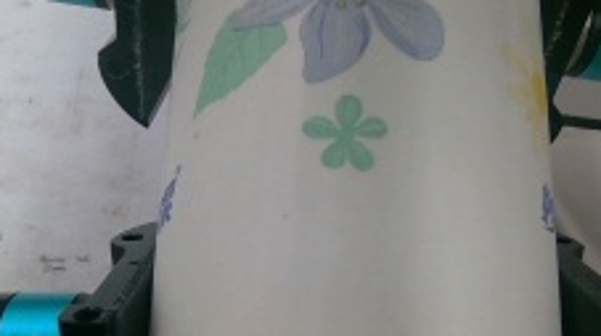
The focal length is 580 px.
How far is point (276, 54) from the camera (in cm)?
6.2
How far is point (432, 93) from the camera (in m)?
0.060
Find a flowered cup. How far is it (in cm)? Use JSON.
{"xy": [356, 292], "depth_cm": 5.5}
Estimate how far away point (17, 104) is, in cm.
20.8
